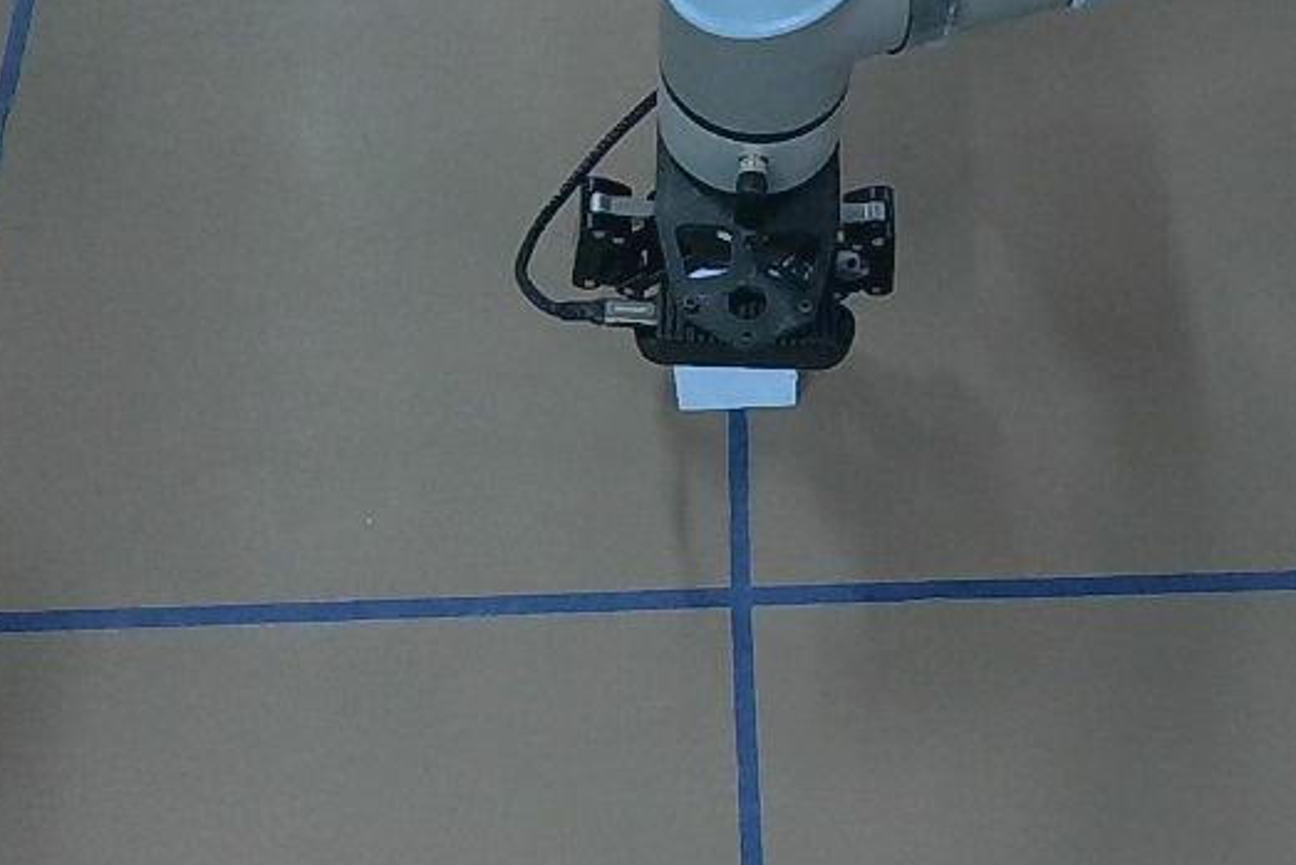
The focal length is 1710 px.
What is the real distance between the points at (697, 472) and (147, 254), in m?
0.31
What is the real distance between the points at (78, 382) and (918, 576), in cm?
43.3
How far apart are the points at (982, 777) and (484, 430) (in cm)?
30.2
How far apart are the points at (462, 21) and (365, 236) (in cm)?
14.4
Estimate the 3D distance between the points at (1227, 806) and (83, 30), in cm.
73.2
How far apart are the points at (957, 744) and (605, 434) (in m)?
0.23
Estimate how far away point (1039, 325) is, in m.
0.90
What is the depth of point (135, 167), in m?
0.92
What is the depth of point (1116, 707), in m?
0.82
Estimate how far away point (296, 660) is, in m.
0.81
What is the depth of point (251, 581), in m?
0.82
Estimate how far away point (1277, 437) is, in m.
0.88
